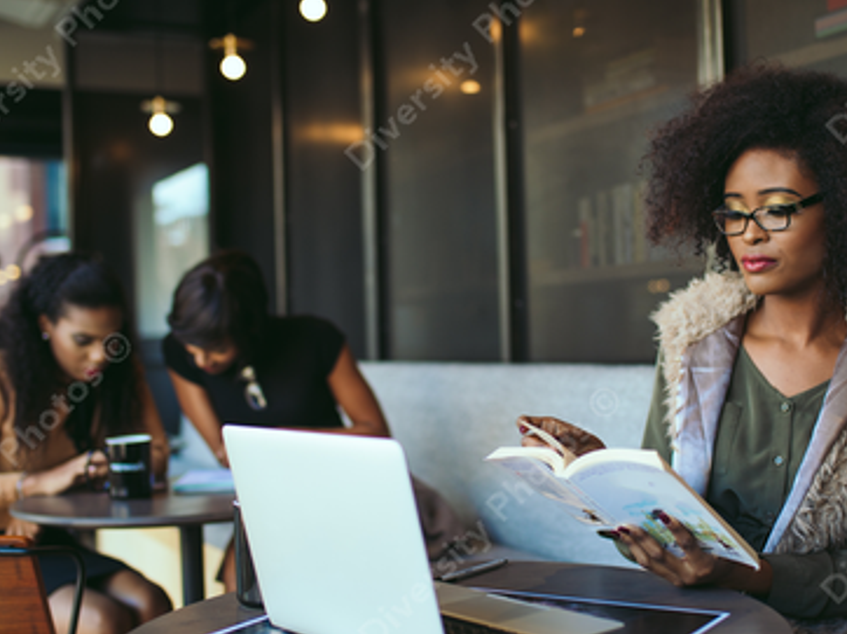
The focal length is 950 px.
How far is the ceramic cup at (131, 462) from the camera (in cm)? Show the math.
Opposite edges: (128, 434), (128, 498)
Real size ≈ 15.5 cm
Apparent size = 498 - 434 = 64 px
Distance from the camera = focal length × real size / apparent size = 950 × 15.5 / 64 = 230.1 cm
